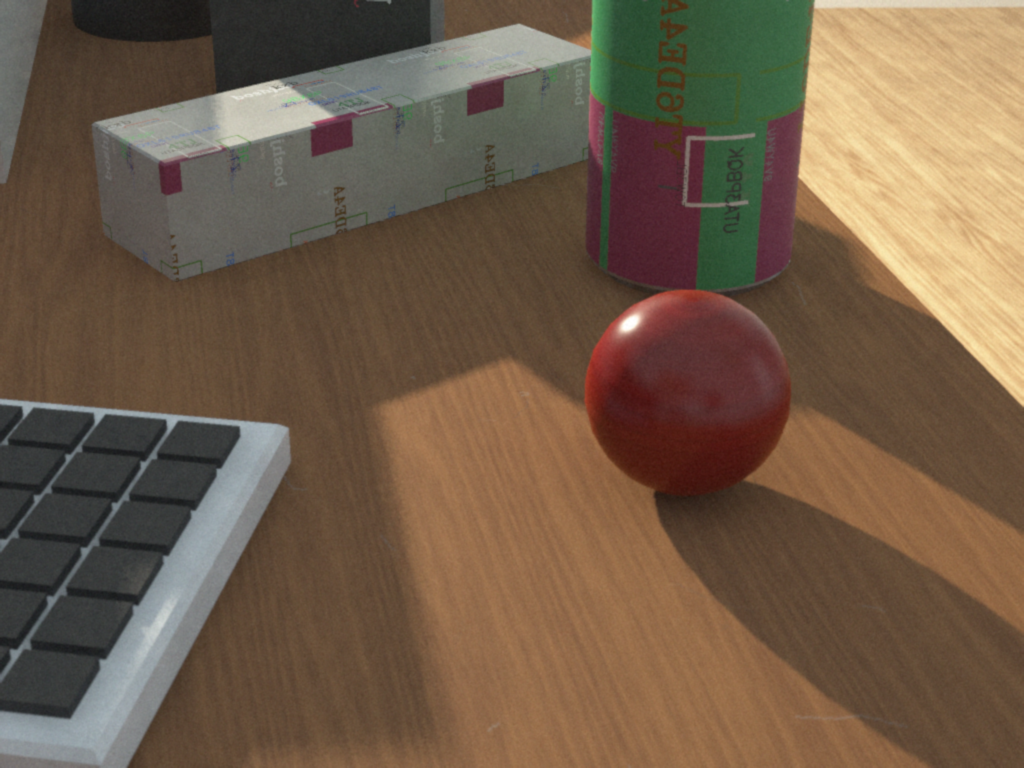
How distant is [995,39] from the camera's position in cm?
346.4

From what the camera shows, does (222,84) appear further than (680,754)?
Yes

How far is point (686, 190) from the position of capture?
51.8cm

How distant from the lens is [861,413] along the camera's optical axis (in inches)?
18.75

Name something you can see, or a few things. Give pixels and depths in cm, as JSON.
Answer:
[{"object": "ball", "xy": [688, 392], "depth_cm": 40.7}]

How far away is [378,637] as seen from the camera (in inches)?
15.17

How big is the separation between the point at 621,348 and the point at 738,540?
2.14 inches

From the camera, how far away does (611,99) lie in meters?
0.520

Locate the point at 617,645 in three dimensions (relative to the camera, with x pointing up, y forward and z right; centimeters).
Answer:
(-5.7, 38.4, 2.3)

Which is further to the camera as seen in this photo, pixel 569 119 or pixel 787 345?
pixel 569 119

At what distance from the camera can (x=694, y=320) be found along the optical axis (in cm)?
41.4

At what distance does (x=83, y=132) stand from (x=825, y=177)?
88.78 inches

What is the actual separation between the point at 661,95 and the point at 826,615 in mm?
179

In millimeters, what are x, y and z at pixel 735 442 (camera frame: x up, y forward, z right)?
(-14, 412, 53)

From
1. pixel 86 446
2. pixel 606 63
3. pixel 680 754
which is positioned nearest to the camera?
pixel 680 754

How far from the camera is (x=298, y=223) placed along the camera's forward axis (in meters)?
0.567

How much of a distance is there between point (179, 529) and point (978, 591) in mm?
183

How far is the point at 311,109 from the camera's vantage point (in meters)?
0.571
